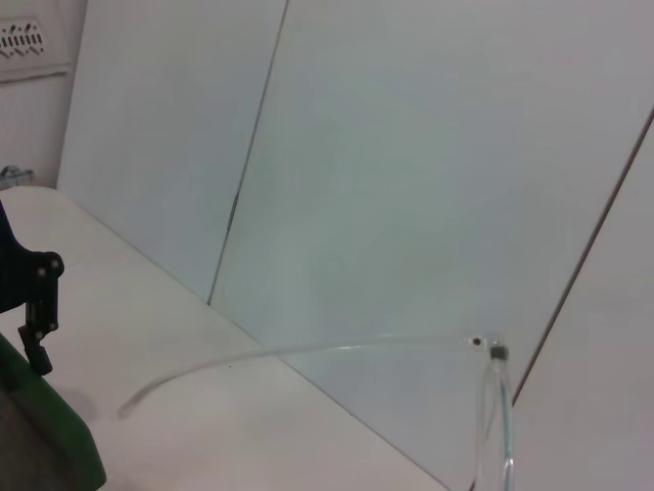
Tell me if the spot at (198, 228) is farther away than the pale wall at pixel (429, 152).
Yes.
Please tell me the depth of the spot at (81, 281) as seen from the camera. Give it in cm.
75.1 centimeters.
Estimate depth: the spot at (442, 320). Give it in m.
0.531 meters.
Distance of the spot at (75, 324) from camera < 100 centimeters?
Yes.
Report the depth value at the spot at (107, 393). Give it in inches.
22.5 inches.
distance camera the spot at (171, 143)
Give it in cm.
78.4 centimeters.
